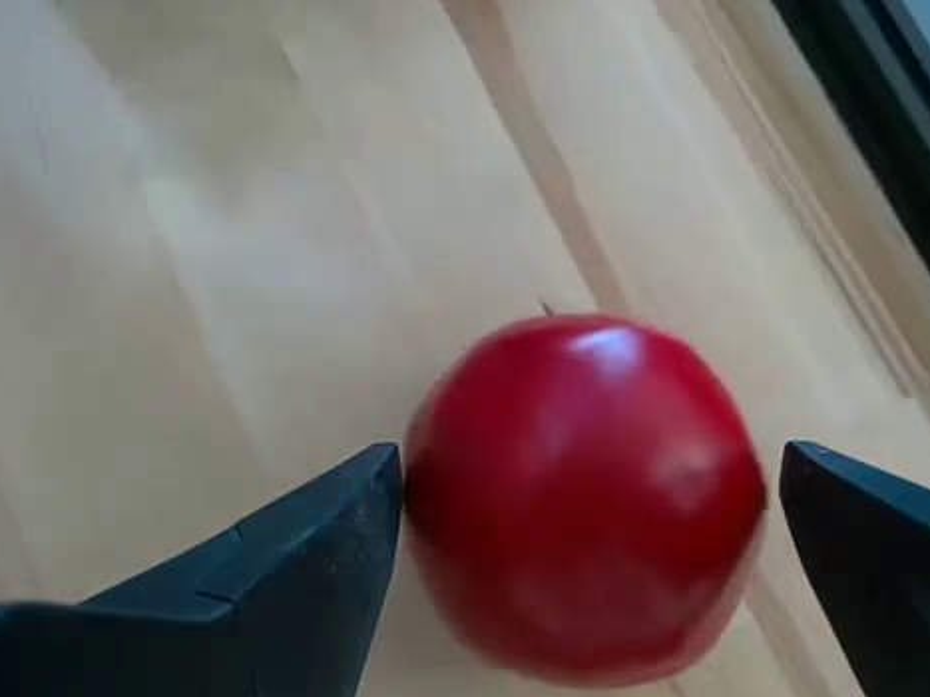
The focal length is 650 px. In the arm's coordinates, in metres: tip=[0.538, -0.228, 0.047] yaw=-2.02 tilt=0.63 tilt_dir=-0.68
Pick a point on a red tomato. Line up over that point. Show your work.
Red tomato: at (586, 494)
Going straight down, the gripper lands at: (603, 471)
Error right in the picture ≈ -0.005 m
Error up in the picture ≈ -0.004 m
Picture right, in the arm's axes = (cos(yaw), sin(yaw)) = (cos(-2.02), sin(-2.02)) = (-0.434, -0.901)
Picture up, in the arm's axes = (-sin(yaw), cos(yaw)) = (0.901, -0.434)
Move = error right × picture right + error up × picture up = -0.005 × (-0.434, -0.901) + (-0.004) × (0.901, -0.434) = (-0.001, 0.006) m
Target = tip + move = (0.538, -0.228) + (-0.001, 0.006) = (0.537, -0.222) m
Length of the move = √((-0.001)² + 0.006²) = 0.006 m
Lined up before moving (within 0.02 m)? 0.006 < 0.02, so yes
